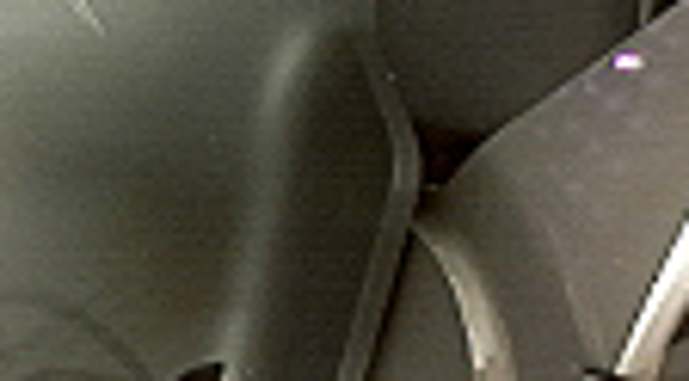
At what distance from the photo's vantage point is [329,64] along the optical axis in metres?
0.194

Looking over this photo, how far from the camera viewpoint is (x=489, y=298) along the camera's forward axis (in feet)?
0.530

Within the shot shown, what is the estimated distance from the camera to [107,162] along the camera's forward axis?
17.4 centimetres

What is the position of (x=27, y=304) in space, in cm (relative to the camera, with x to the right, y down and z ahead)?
(-10.3, 3.7, 17.0)

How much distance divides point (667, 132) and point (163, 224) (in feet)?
0.485

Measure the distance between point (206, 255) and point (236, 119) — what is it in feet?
0.162

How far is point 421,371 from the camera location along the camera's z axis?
0.577 ft

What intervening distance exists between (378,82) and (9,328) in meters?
0.145

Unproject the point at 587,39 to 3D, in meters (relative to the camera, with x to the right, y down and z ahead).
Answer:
(0.128, -0.080, 0.305)

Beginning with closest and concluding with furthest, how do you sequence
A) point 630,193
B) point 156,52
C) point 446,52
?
point 630,193
point 156,52
point 446,52

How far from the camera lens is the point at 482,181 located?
6.67 inches

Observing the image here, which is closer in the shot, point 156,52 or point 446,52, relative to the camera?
point 156,52

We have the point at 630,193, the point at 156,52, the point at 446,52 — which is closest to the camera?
the point at 630,193

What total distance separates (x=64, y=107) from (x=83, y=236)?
0.043 meters

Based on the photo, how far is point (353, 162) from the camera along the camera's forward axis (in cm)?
18.2

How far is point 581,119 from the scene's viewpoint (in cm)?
14.8

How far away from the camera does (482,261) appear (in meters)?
0.166

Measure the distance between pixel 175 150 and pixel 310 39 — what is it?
6.2 cm

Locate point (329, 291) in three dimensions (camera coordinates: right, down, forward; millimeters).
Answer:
(-6, 34, 186)

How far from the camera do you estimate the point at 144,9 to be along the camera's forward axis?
171mm

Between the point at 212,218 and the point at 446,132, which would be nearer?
the point at 212,218

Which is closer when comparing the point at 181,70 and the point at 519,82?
the point at 181,70

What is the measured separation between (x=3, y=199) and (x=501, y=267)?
0.151 metres
